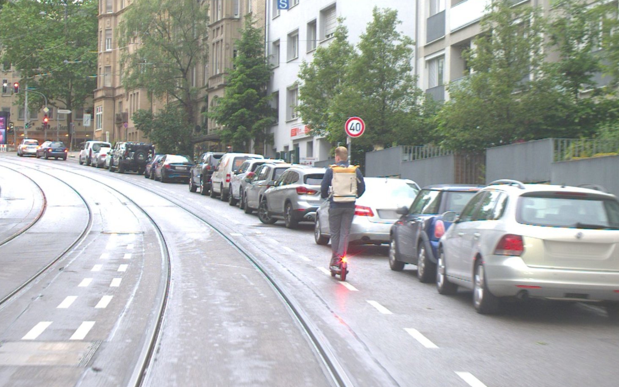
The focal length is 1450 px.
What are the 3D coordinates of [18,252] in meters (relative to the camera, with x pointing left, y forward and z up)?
(5.19, 25.77, -1.05)

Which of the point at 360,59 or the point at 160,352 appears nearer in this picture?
the point at 160,352

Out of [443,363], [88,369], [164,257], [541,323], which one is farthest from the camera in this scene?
[164,257]

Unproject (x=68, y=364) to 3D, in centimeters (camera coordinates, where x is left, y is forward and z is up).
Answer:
(188, 1131, -133)

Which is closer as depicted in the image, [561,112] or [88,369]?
[88,369]

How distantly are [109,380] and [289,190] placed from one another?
93.6 ft

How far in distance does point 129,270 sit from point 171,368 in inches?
438

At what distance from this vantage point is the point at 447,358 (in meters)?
12.0

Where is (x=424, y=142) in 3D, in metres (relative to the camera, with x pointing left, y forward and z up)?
(-3.92, 49.73, 1.75)

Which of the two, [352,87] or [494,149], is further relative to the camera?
[352,87]

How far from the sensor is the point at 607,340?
14.2m

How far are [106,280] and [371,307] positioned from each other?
4880 millimetres

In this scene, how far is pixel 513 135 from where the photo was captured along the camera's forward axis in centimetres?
3453

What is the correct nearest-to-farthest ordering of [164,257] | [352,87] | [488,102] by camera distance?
1. [164,257]
2. [488,102]
3. [352,87]

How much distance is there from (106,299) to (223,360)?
17.4 ft

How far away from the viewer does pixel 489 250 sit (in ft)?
54.1

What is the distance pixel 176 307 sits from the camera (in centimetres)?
1598

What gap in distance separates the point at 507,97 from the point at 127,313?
19745 mm

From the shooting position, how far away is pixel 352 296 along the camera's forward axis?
1778cm

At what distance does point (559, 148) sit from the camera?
29.6 m

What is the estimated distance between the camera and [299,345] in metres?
12.7

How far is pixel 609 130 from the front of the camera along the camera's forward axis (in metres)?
34.8

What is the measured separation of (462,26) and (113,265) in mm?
33470
